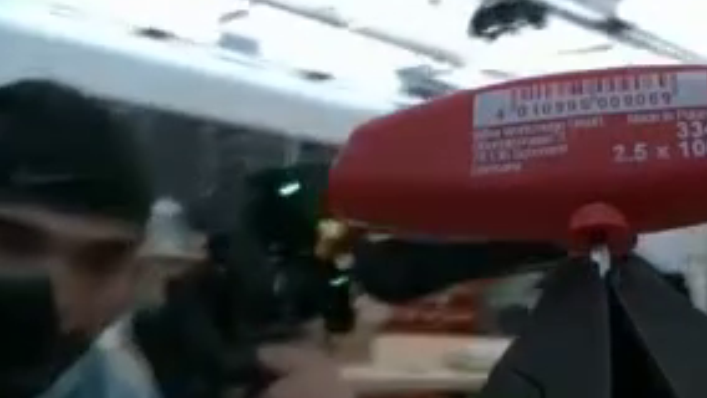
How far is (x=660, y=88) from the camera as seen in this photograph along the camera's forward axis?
107 mm

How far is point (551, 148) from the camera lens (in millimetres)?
106

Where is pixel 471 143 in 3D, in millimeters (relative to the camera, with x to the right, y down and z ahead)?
(16, -8, 110)

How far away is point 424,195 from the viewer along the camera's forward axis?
11.0 cm

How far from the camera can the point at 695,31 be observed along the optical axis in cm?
332.1

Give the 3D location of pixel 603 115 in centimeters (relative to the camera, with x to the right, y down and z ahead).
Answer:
(3.4, -1.1, 10.6)

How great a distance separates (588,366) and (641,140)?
1.66 inches

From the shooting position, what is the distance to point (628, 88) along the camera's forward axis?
10.8cm

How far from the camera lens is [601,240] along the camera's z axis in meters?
0.10

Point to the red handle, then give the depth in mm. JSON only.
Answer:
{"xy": [603, 155], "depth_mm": 103}

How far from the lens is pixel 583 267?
9.7 centimetres

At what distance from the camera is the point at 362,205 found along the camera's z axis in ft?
0.37
